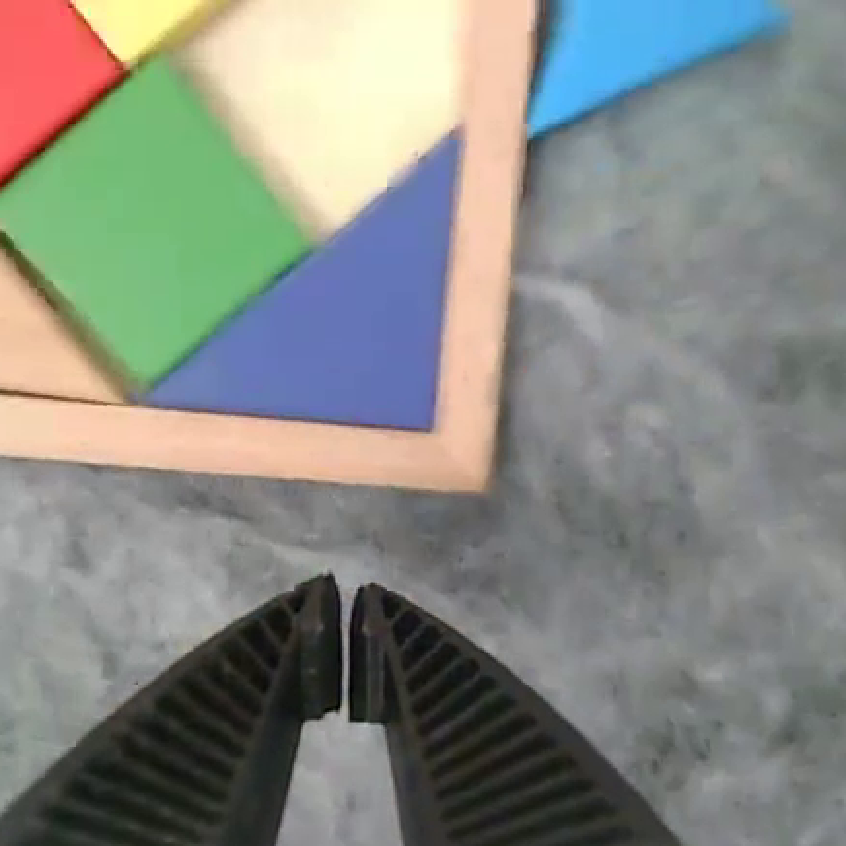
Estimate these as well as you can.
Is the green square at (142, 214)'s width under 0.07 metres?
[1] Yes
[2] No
[1] Yes
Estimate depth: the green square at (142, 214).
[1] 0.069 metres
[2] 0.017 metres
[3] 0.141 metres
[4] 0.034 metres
[3] 0.141 metres
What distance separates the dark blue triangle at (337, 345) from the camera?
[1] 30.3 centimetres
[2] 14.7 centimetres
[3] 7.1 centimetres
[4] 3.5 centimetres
[2] 14.7 centimetres
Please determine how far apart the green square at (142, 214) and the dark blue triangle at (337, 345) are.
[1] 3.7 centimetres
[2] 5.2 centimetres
[1] 3.7 centimetres
